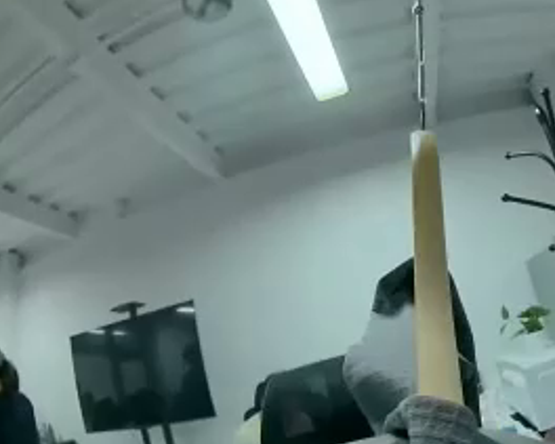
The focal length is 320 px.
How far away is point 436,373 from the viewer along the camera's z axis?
71 millimetres

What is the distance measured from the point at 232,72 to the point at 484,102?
69.41 inches

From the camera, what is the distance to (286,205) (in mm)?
2341

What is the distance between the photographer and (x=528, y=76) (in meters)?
1.776

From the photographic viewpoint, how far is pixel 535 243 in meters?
1.516

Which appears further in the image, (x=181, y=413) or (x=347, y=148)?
(x=347, y=148)

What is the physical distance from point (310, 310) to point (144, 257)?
4.969ft

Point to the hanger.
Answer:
(432, 264)

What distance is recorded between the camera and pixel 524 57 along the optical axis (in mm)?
1637

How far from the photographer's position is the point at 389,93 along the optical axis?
209.1 centimetres

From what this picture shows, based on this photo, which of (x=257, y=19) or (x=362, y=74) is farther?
(x=362, y=74)

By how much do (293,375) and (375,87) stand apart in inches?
78.05

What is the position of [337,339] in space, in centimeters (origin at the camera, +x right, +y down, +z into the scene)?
(33.3, 72.7, 189.1)

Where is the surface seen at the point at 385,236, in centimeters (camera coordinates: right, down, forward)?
(67.4, 8.9, 196.1)

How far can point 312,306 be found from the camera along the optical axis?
2029 millimetres

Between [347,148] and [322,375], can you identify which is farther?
[347,148]

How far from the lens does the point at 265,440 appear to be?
1.651 ft

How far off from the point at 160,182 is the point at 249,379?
1784mm
